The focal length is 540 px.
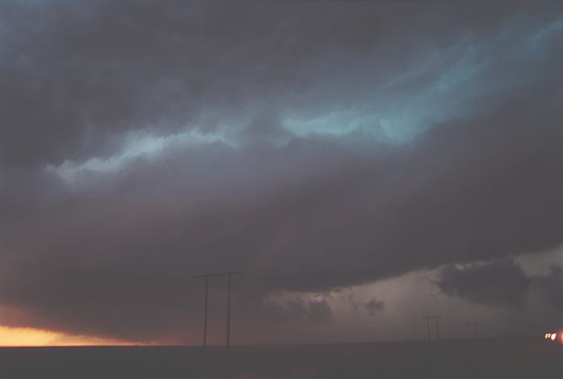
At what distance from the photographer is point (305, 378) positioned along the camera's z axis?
5319cm

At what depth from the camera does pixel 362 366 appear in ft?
213

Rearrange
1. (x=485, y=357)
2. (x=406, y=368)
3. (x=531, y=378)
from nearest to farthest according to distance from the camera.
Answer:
(x=531, y=378) → (x=406, y=368) → (x=485, y=357)

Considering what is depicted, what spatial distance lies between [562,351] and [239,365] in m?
45.9

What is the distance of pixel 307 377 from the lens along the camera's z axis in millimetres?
53594

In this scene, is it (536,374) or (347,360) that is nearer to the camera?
(536,374)

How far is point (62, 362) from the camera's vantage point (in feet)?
218

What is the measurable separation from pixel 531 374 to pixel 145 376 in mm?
39071

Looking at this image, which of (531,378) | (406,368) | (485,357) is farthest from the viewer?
(485,357)

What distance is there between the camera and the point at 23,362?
6706 centimetres

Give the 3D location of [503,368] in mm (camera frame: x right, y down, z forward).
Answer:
(25602, 20574, 62531)

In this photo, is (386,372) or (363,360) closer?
(386,372)

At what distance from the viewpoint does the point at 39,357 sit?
76938mm

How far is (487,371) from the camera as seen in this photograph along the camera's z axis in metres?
59.2

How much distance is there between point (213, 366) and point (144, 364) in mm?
8039

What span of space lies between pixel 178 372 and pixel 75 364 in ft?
46.6

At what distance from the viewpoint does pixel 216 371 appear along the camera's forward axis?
60.6m

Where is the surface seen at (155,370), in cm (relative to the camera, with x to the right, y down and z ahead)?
(-1354, 1945, 5831)

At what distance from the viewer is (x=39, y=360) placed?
7138cm

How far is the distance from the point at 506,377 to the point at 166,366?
36026 mm

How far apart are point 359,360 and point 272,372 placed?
18.3 meters

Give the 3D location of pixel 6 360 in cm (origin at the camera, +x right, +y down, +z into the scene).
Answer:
(-3598, 2226, 7088)

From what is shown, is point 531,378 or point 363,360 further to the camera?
point 363,360
